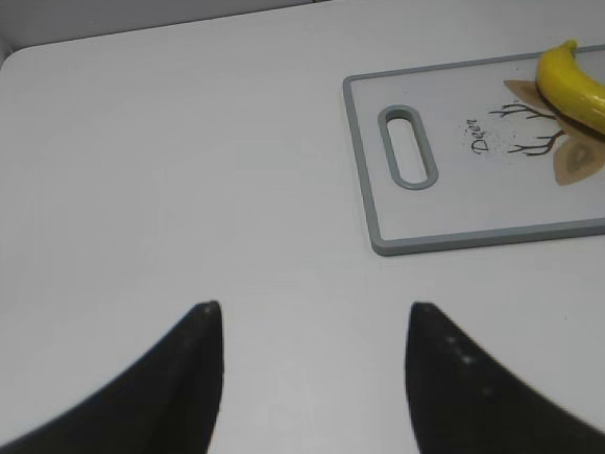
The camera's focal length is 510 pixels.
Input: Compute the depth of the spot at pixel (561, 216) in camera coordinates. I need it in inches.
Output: 15.8 in from the camera.
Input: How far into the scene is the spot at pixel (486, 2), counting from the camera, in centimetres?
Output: 60.4 cm, roughly.
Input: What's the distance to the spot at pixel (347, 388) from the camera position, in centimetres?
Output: The depth is 34.4 cm.
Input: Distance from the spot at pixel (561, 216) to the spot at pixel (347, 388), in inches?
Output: Best guess: 8.5 in.
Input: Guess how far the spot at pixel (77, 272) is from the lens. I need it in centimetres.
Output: Close to 42.2 cm.
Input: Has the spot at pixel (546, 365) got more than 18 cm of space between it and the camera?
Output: yes
